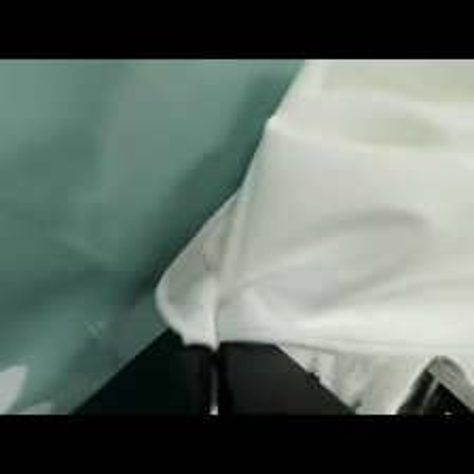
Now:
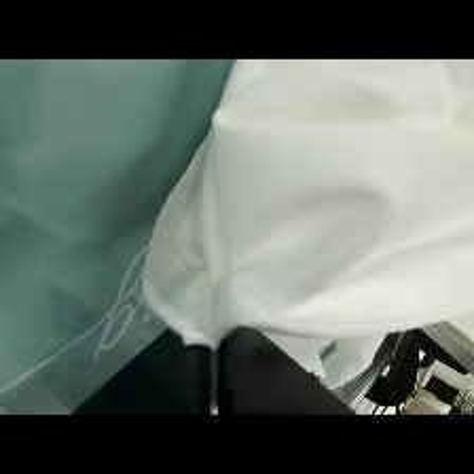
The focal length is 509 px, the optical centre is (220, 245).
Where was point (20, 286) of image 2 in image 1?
[90, 326]
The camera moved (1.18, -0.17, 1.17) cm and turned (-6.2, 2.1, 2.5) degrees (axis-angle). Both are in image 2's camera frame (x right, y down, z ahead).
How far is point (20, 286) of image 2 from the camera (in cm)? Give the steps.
In image 1: (90, 326)
Lens distortion: small
Corrected for the turn = (90, 326) rotated by (6.2, -2.1, -2.5) degrees = (74, 277)
Shift in x = 74 - 20 = 54 px
Pixels from centre = 74 - 220 = -146 px
Depth = (focal length * move right - pixels from centre * move ahead) / shift = (509 * 1.18 - (-146) * 1.17) / 54 = (600.62 - (-170.82)) / 54 = 771.44 / 54 = 14.3 cm
